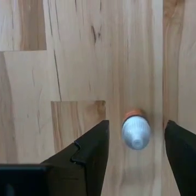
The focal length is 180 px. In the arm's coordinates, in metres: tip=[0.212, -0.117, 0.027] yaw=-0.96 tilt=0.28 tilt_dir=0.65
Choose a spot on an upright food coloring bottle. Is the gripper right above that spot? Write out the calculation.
Upright food coloring bottle: at (135, 129)
Spot straight below the gripper: (140, 130)
Gap right in the picture ~ -0.002 m
Gap up in the picture ~ 0.000 m
Picture right, in the arm's axes = (cos(yaw), sin(yaw)) = (cos(-0.96), sin(-0.96)) = (0.574, -0.819)
Picture up, in the arm's axes = (-sin(yaw), cos(yaw)) = (0.819, 0.574)
Move = gap right * picture right + gap up * picture up = -0.002 * (0.574, -0.819) + 0.000 * (0.819, 0.574) = (-0.001, 0.002) m
Goal = tip + move = (0.212, -0.117) + (-0.001, 0.002) = (0.211, -0.115) m
Distance to move = sqrt((-0.001)**2 + 0.002**2) = 0.002 m
Lined up (within 0.02 m)? 0.002 < 0.02, so yes
